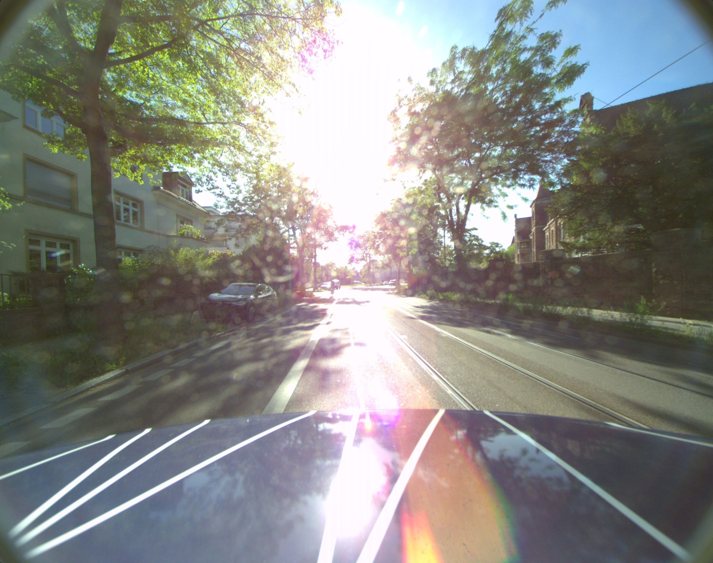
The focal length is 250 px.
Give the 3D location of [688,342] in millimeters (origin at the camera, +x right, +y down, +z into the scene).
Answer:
(6730, 1188, 5098)

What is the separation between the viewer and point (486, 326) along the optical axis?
9036mm

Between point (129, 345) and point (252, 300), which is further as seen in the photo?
point (252, 300)

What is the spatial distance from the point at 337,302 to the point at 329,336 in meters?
11.6

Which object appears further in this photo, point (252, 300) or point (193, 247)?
point (193, 247)

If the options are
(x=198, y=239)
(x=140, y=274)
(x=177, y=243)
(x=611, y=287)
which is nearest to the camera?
(x=611, y=287)

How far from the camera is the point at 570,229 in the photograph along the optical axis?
16.8 m

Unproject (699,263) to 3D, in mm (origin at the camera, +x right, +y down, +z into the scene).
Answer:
(10048, -619, 7366)

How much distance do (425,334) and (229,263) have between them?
780 inches

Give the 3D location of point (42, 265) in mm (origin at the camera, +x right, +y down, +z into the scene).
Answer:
(-16556, -962, 13135)

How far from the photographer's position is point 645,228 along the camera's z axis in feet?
43.2

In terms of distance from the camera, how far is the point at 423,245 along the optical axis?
41.5m

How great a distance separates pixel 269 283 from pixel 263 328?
1829 cm

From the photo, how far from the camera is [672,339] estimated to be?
19.1 ft

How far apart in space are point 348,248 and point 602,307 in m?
65.3

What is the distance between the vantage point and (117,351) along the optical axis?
516cm

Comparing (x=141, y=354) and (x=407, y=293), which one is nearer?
(x=141, y=354)

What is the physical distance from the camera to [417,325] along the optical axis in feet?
30.2

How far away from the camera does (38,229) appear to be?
10.8 meters

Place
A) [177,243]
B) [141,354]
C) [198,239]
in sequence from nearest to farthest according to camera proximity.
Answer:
[141,354]
[177,243]
[198,239]

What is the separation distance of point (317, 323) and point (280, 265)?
20284 millimetres

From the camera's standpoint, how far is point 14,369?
13.6ft

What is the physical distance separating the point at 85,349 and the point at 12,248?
372 inches
